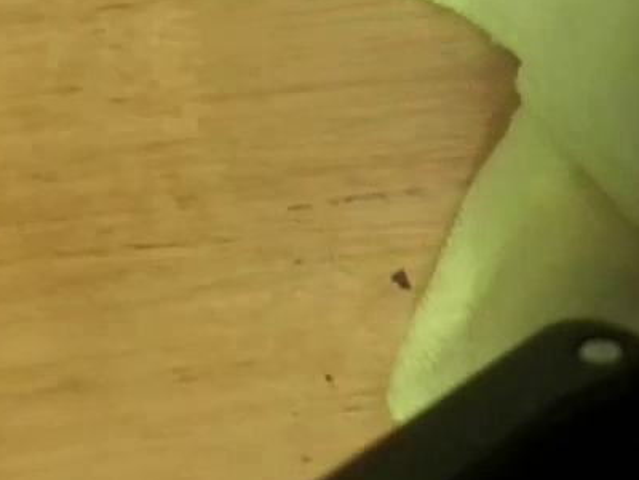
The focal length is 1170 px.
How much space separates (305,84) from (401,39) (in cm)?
2.2

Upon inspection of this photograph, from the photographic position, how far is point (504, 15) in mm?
218

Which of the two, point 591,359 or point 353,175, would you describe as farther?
point 353,175

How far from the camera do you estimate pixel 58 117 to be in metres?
0.260

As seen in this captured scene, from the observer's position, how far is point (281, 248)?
25.5cm

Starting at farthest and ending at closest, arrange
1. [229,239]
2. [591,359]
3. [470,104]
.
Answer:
1. [229,239]
2. [470,104]
3. [591,359]

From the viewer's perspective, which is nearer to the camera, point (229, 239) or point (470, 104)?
point (470, 104)

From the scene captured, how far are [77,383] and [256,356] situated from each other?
0.133ft

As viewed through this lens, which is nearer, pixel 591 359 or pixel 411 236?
pixel 591 359

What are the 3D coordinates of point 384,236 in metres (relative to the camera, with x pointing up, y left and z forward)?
(0.001, -0.014, 0.248)

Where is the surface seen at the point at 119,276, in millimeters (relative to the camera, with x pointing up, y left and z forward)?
(-7, 41, 268)

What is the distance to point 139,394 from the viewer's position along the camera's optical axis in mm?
275

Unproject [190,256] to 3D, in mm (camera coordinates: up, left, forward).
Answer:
(-3, 26, 262)

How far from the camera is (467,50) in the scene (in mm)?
231

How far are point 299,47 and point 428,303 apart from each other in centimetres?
5.8

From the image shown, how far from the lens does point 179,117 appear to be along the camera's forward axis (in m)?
0.253

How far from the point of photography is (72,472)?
28.6 cm

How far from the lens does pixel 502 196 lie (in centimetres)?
22.6

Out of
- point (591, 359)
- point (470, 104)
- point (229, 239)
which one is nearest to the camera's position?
point (591, 359)

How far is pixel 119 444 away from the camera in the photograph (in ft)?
0.920

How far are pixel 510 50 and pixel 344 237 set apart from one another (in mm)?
54
